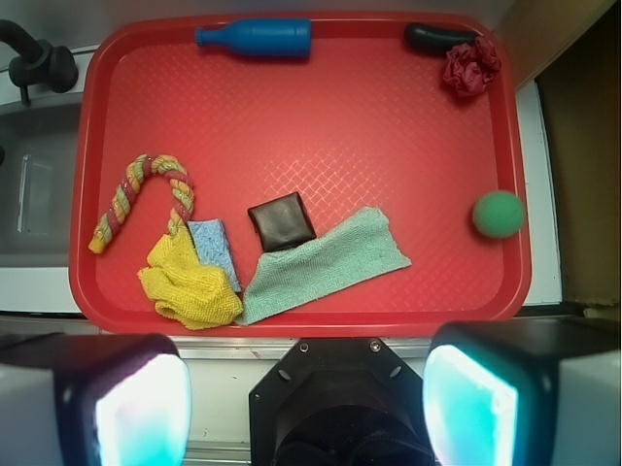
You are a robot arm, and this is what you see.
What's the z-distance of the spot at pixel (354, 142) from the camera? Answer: 12.1in
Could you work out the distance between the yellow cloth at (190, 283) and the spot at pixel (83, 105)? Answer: 8.3in
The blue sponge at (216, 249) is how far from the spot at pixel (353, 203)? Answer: 5.2in
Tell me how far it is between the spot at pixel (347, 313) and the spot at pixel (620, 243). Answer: 9.1in
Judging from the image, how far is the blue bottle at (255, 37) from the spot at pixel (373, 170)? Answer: 6.7in
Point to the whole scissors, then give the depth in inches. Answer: not found
